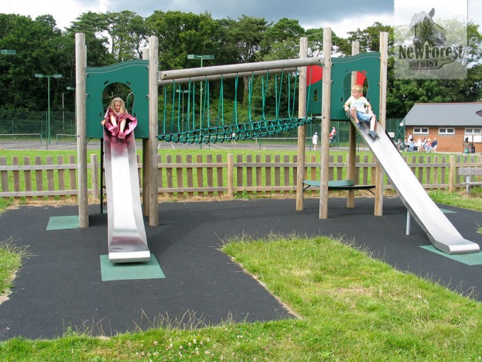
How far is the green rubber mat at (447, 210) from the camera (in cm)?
974.2
